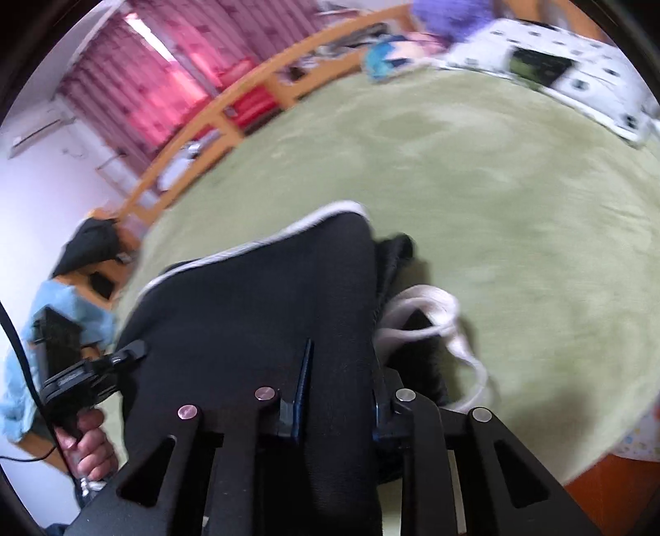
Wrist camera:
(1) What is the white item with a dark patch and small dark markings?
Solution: A pillow
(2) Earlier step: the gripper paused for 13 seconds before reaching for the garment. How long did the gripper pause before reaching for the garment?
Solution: The gripper paused for 13 seconds.
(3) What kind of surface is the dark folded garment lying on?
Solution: It is lying on a bed with a soft, pale green cover.
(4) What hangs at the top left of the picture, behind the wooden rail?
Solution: Patterned pinkish-purple curtains hang there.
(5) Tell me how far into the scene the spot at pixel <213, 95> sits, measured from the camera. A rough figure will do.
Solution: Estimated at 62in.
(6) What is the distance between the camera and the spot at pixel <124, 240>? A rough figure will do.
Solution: 41in from the camera.
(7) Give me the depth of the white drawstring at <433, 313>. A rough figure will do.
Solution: 6in or so.
